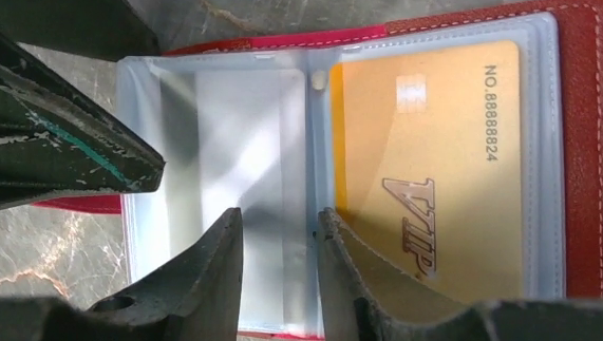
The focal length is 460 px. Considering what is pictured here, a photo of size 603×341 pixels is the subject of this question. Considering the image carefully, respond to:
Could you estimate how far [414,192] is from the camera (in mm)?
133

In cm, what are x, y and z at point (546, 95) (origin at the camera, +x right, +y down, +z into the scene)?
(6.4, -2.0, 12.0)

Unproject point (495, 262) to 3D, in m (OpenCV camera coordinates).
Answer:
(0.052, 0.025, 0.125)

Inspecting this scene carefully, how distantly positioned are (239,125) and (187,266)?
0.07 meters

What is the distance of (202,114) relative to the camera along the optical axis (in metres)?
0.15

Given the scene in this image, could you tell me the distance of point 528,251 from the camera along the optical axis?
0.402 ft

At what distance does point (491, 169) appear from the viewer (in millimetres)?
123

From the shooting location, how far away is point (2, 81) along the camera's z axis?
0.10m

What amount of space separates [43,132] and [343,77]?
8.4cm

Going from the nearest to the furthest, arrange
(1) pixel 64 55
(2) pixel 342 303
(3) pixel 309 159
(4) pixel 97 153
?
(2) pixel 342 303 < (4) pixel 97 153 < (3) pixel 309 159 < (1) pixel 64 55

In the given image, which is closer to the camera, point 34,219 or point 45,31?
point 45,31

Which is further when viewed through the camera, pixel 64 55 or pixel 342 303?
pixel 64 55

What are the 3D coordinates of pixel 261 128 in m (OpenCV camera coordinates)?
(-0.013, -0.014, 0.149)

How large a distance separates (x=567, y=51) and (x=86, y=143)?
128 mm

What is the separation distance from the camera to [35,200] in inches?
4.77

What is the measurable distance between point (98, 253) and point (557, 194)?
181mm

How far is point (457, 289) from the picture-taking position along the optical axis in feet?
0.42

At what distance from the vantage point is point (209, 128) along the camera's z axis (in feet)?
0.50

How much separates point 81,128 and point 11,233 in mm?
155

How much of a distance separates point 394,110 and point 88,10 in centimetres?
11.0

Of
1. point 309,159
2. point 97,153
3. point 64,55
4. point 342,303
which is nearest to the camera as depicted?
point 342,303

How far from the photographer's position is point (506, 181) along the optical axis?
0.12m

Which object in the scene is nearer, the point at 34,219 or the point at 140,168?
the point at 140,168
